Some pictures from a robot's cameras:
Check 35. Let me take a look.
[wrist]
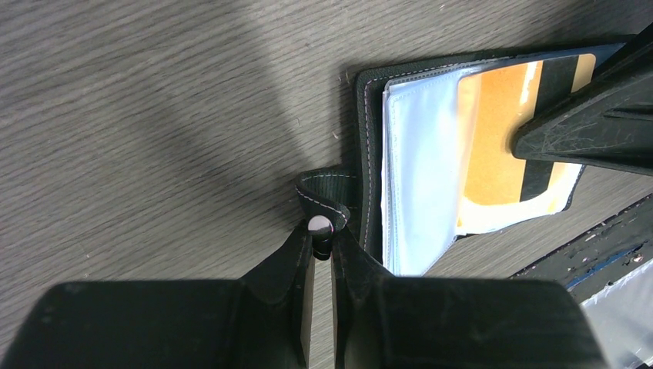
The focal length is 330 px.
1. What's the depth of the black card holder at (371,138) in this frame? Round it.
13 cm.
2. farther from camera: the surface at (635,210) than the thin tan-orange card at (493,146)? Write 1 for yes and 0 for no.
1
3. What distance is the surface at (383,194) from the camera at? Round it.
14 cm.
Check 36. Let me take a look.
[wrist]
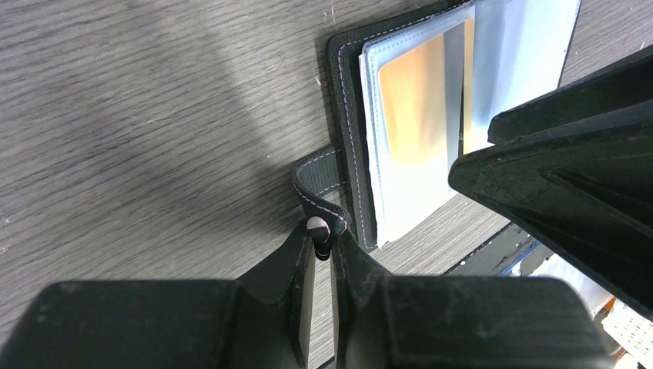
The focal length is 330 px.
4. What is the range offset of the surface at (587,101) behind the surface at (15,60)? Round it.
5 cm.
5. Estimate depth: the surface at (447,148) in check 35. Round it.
15 cm.
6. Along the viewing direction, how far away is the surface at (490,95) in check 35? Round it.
14 cm.
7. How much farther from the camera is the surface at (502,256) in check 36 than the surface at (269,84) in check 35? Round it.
18 cm.
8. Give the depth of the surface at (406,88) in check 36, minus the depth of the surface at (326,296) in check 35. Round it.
-5 cm.
